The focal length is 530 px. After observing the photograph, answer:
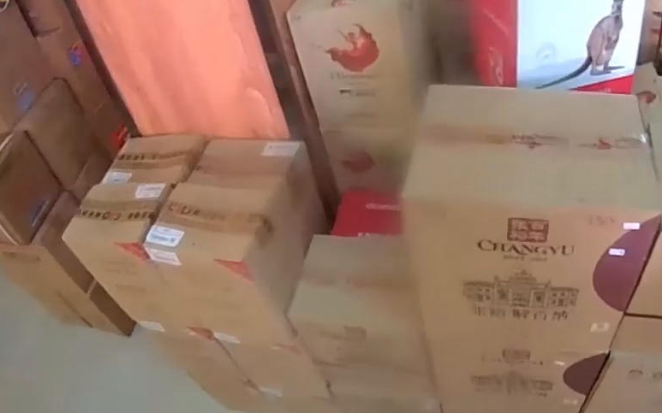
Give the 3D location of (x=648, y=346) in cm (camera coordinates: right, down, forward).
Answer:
(56.2, 25.6, 79.5)

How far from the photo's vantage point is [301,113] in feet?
3.74

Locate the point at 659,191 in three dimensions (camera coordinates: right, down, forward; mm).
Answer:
(445, -23, 614)

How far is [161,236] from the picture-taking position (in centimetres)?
100.8

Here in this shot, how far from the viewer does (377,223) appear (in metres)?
1.36

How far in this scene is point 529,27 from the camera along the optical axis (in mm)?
766

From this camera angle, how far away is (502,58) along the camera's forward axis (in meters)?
0.87

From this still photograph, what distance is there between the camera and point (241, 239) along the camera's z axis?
97.5 cm

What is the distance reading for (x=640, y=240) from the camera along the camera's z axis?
61.1cm

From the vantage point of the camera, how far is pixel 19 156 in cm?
163.1

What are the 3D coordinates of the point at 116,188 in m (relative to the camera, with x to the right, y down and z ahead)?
(-0.501, -0.042, 1.148)

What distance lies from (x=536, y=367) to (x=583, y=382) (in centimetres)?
12.9

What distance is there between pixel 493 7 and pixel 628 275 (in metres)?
0.49

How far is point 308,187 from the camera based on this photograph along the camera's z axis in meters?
1.21
